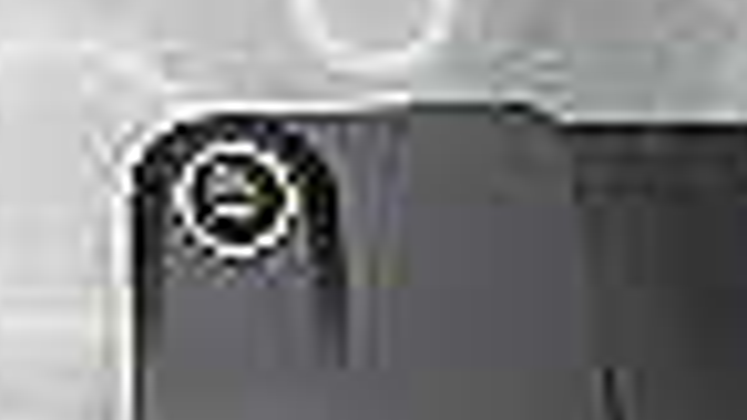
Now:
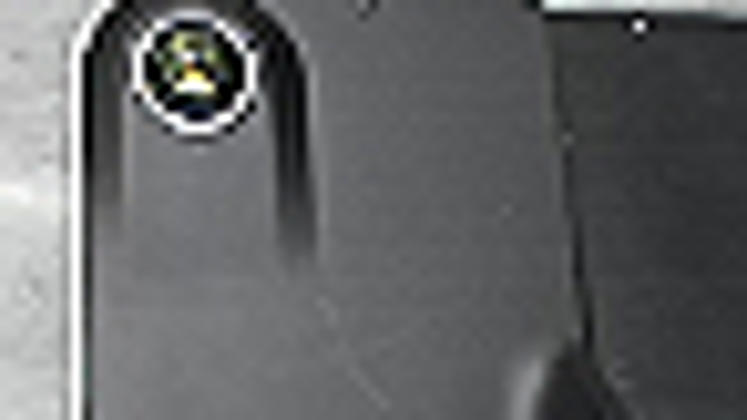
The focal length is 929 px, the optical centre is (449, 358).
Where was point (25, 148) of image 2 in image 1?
[64, 258]
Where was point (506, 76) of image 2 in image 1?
[530, 192]
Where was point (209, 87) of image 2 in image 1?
[250, 211]
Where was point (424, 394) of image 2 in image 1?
out of view
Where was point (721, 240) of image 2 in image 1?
[743, 341]
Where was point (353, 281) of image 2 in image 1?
[388, 394]
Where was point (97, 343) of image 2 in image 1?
out of view
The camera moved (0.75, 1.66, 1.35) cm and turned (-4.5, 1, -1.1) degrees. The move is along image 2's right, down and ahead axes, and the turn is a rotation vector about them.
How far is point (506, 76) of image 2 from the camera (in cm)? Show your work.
Match in image 1: (530, 192)
Lens distortion: small
With the camera's turn undone = (530, 192) rotated by (4.5, -1, 1.1) degrees = (519, 117)
Disparity in y = 117 − 76 = 41 px
Pixels from centre = 117 − 358 = -241 px
Depth = (focal length × move down − pixels from centre × move ahead) ÷ disparity = (929 × 1.66 − (-241) × 1.35) ÷ 41 = (1542.14 − (-325.35)) ÷ 41 = 1867.49 ÷ 41 = 45.5 cm
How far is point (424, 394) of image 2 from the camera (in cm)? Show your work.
Match in image 1: out of view, so can't triangulate
Depth ≈ 41.9 cm
